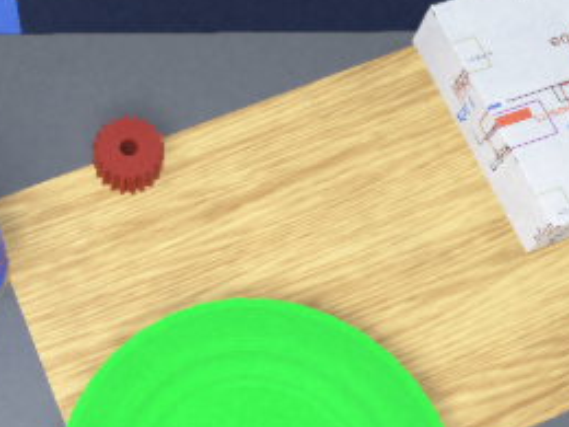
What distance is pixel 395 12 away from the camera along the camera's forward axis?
1.263 meters

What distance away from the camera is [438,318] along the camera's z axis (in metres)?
0.558

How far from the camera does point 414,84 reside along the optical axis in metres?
0.609

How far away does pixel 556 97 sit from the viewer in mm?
573

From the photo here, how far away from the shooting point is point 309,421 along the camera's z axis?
0.522 m

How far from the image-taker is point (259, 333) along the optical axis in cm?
52.5
